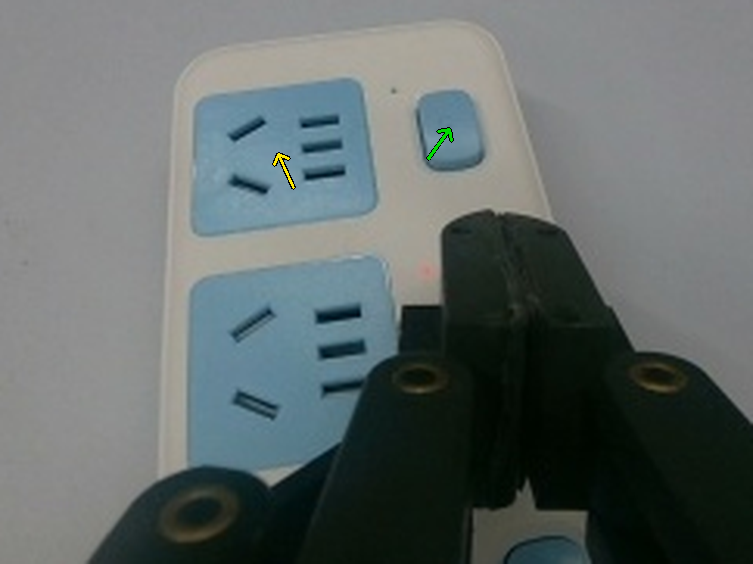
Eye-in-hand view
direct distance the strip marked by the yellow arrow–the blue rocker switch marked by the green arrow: 1.3 inches.
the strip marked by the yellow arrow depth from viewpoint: 5.2 inches.
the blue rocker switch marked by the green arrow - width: 0.5 inches.
